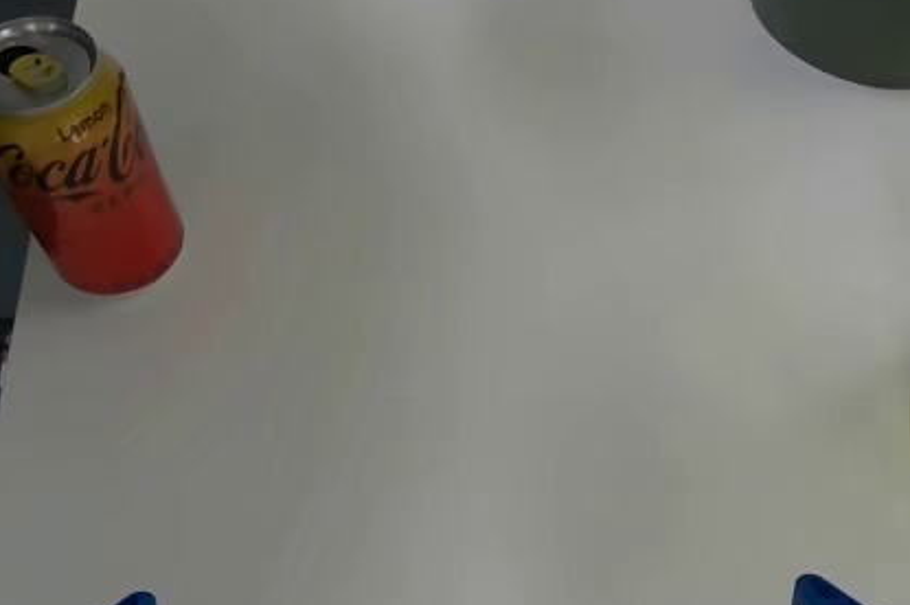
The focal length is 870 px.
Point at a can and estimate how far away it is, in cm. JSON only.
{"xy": [62, 130], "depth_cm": 33.0}
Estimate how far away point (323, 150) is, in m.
0.480
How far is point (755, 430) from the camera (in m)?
0.415
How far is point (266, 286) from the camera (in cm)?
43.2
